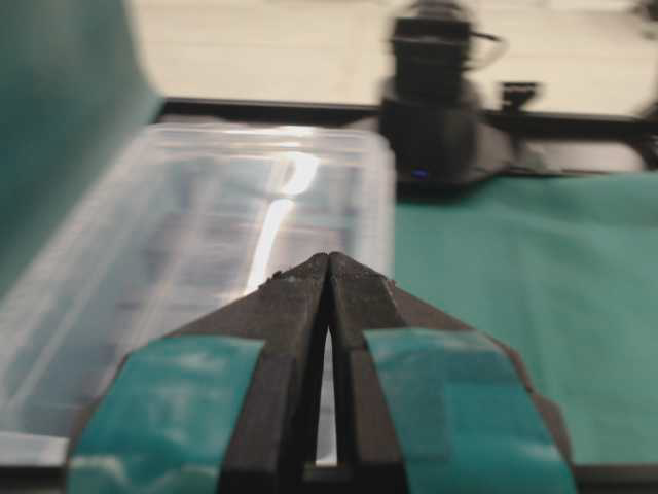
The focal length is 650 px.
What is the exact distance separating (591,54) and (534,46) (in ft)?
0.74

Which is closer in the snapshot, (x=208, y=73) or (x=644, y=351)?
(x=644, y=351)

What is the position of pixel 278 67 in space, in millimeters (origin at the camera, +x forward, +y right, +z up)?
(2509, -152, 671)

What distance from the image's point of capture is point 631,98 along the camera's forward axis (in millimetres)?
2219

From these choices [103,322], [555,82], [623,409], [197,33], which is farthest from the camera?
[197,33]

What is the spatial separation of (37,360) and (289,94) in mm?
2031

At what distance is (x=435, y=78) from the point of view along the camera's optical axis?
2.231ft

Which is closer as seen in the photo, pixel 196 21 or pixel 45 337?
pixel 45 337

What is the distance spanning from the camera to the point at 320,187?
1.635 feet

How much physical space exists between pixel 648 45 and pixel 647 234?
7.748ft

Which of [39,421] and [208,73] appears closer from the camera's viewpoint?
[39,421]

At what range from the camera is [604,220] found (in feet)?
2.32

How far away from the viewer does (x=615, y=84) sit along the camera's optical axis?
232.0cm

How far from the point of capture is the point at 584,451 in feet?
1.52

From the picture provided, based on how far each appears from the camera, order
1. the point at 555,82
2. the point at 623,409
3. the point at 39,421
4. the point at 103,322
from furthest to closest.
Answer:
the point at 555,82, the point at 623,409, the point at 103,322, the point at 39,421

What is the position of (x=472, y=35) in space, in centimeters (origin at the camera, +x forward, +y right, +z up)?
(63.8, 15.1, 20.2)

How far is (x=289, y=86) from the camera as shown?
2342 mm

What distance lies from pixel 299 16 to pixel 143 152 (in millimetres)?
2764

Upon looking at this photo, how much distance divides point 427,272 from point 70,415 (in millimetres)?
376

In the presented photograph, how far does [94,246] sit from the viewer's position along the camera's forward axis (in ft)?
1.31

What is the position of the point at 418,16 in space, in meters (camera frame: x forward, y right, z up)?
(0.641, 0.099, 0.221)

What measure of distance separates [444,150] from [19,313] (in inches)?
20.38

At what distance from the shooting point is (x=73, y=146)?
0.66 meters
